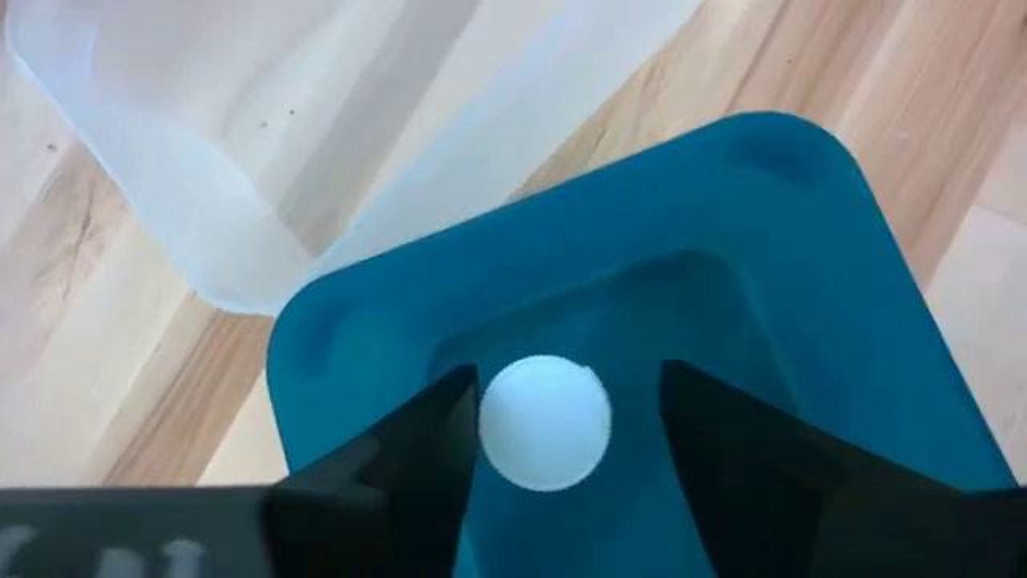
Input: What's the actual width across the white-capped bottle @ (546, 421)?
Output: I'd put it at 2.4 centimetres.
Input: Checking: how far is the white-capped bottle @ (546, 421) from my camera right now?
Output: Around 9.6 centimetres.
